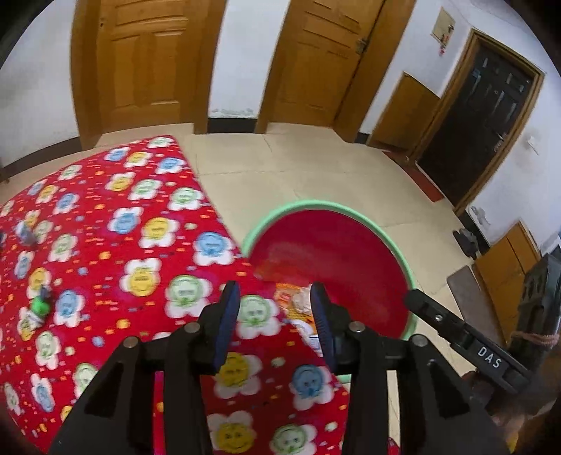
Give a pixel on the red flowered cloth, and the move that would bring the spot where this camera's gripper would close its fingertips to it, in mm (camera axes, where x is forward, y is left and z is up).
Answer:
[105, 245], offset (31, 170, 21)

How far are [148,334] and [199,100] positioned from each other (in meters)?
1.42

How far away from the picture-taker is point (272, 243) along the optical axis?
0.32 meters

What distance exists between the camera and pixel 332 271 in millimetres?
409

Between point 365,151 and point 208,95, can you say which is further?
point 365,151

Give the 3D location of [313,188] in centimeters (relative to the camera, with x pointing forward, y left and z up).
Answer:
(124.4, -21.0, 25.6)

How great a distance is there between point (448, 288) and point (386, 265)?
3.942ft

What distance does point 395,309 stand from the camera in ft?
0.85

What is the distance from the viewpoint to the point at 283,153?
140.7cm

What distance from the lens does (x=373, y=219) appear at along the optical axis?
1204 mm

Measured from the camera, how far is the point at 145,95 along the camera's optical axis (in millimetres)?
1080

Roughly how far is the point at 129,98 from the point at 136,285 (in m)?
1.63

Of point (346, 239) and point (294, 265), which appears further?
point (294, 265)

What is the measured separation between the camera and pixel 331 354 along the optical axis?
0.230ft

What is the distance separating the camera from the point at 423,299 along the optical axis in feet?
0.46

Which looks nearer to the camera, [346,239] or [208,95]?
[346,239]

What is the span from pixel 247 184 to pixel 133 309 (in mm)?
1035

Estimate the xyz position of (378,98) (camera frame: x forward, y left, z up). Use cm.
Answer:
(149.8, -89.3, 117.9)
